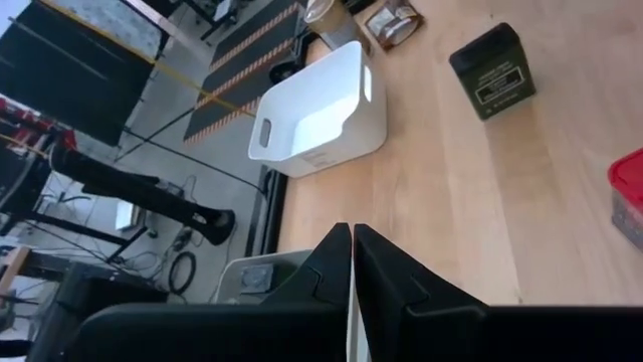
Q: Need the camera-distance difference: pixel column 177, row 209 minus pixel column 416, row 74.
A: 146.4 centimeters
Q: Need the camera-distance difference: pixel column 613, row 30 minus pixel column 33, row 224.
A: -223.5 centimeters
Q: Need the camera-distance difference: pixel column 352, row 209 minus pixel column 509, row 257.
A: 13.7 centimeters
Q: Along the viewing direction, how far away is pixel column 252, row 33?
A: 331.7 centimeters
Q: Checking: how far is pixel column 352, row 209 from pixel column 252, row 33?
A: 338.5 centimeters
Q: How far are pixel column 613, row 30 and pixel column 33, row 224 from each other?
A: 344.4 centimeters
